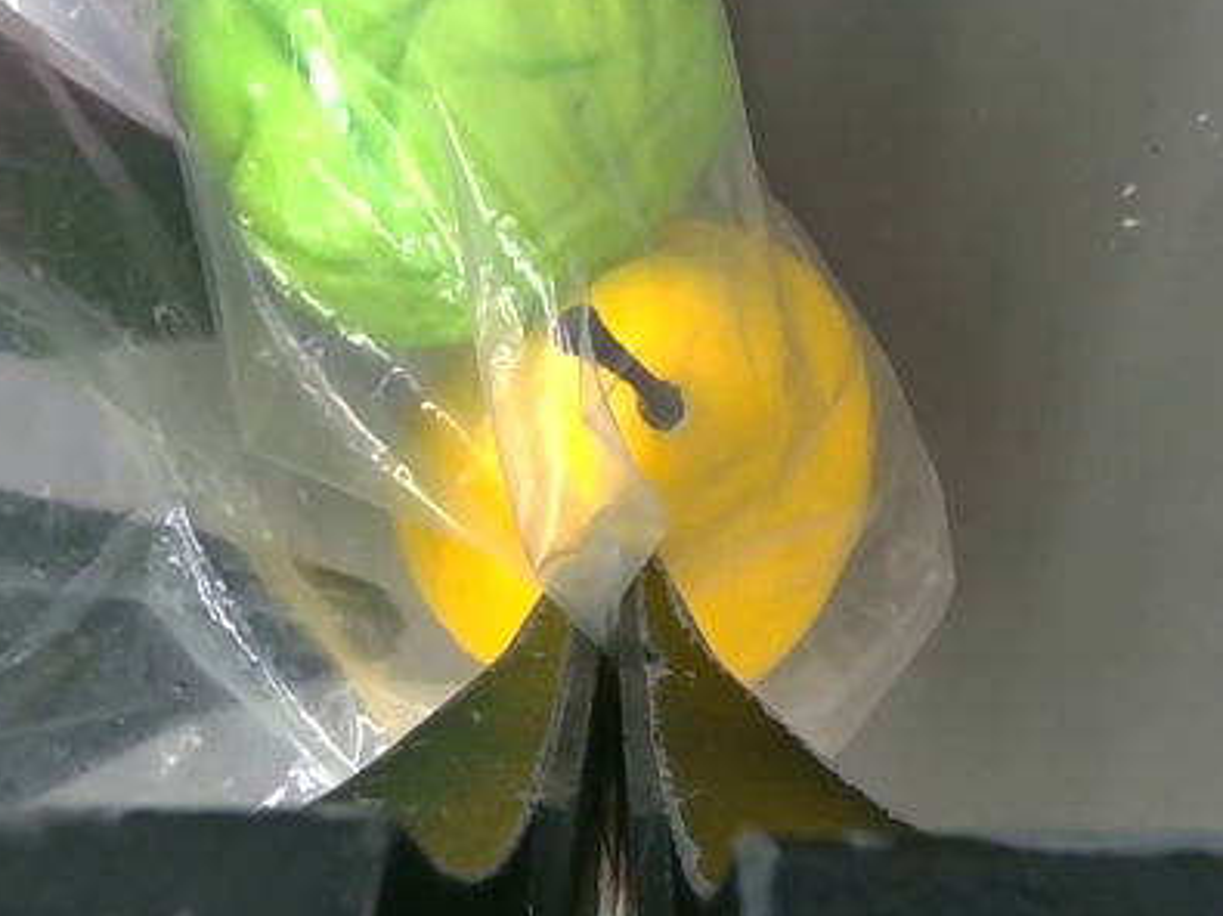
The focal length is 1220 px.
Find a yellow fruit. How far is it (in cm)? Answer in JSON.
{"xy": [688, 403], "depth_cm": 14.3}
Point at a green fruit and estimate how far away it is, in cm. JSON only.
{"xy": [453, 57], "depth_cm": 13.4}
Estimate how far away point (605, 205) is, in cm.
14.0
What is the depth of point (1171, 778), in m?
0.194
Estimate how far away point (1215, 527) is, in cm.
19.0
